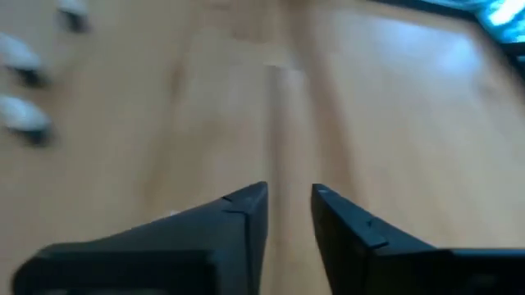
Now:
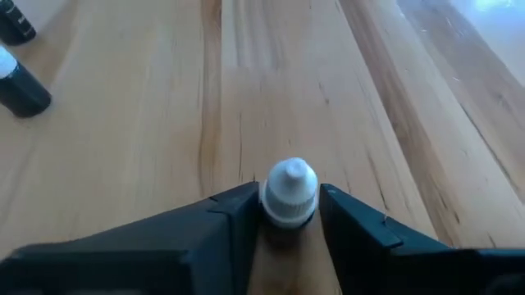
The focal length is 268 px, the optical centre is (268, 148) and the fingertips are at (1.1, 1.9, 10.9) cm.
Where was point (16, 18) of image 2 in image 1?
[36, 71]
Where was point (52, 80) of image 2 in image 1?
[59, 119]
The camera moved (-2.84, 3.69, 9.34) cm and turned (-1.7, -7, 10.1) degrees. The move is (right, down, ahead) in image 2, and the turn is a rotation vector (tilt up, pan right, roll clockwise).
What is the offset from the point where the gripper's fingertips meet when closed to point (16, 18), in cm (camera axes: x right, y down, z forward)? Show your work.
Same point in image 1: (36, 71)
Lens distortion: small
With the camera's turn undone = (36, 71) rotated by (1.7, 7, -10.1) degrees = (77, 106)
Parallax in y = 106 − 18 = 88 px
Pixels from centre = 106 − 148 = -42 px
Depth = (focal length × move down − pixels from centre × move ahead) ÷ parallax = (268 × 3.69 − (-42) × 9.34) ÷ 88 = (988.92 − (-392.28)) ÷ 88 = 1381.2 ÷ 88 = 15.7 cm
Right of the camera = (x − centre x) × depth ÷ focal length = (16 − 268) × 15.7 ÷ 268 = -14.8 cm
Down from the camera = (y − centre y) × depth ÷ focal length = (18 − 148) × 15.7 ÷ 268 = -7.6 cm
From the fingertips = (right, down, depth) − fingertips = (-14.8, -7.6, 15.7) − (1.1, 1.9, 10.9) = (-15.9, -9.5, 4.8) cm
Would the fingertips close on that exact spot? no
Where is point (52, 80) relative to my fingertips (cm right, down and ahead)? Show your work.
Same point in image 1: (59, 119)
Lens distortion: small
With the camera's turn undone = (59, 119) rotated by (1.7, 7, -10.1) degrees = (105, 145)
Parallax in y = 145 − 80 = 65 px
Pixels from centre = 145 − 148 = -3 px
Depth = (focal length × move down − pixels from centre × move ahead) ÷ parallax = (268 × 3.69 − (-3) × 9.34) ÷ 65 = (988.92 − (-28.02)) ÷ 65 = 1016.94 ÷ 65 = 15.6 cm
Right of the camera ≈ -12.7 cm
Down from the camera ≈ -4.1 cm
From the fingertips = (right, down, depth) − fingertips = (-12.7, -4.1, 15.6) − (1.1, 1.9, 10.9) = (-13.8, -6.0, 4.7) cm
Would the fingertips close on that exact spot? no
